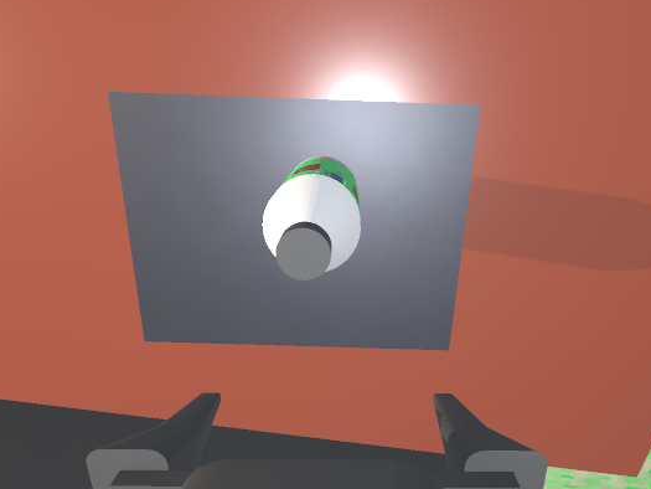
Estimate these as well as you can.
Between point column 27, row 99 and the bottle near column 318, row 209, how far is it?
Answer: 12.0 in
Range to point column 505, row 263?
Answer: 16.4 in
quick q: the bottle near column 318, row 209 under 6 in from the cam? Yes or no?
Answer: no
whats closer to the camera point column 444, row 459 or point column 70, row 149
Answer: point column 70, row 149
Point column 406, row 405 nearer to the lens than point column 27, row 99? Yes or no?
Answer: no
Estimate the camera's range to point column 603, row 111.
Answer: 14.5 in
